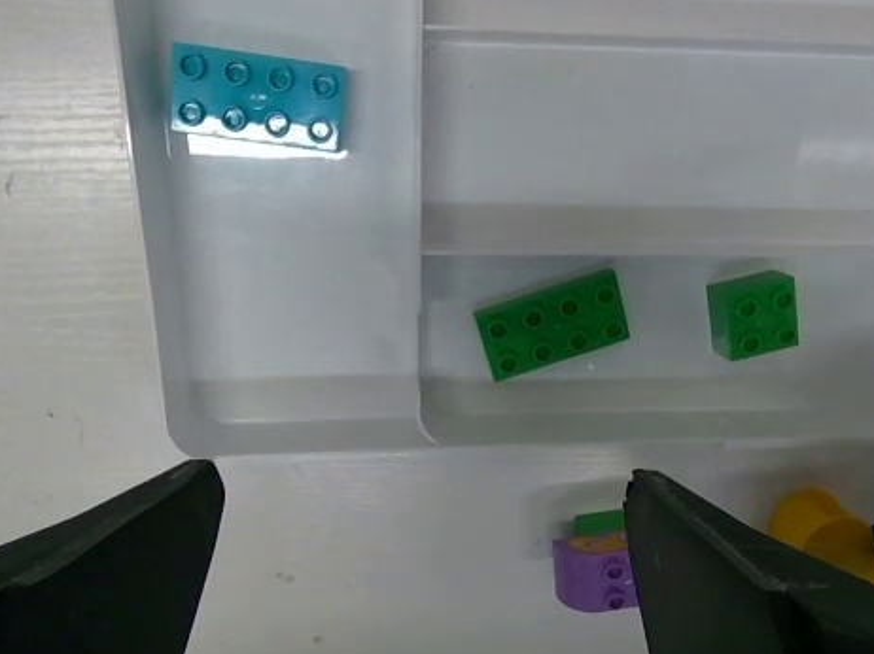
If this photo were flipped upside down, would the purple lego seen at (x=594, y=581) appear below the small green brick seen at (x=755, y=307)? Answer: no
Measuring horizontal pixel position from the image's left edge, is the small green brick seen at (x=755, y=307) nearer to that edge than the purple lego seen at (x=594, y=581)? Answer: no
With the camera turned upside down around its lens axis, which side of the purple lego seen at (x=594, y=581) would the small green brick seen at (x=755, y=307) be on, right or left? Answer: left
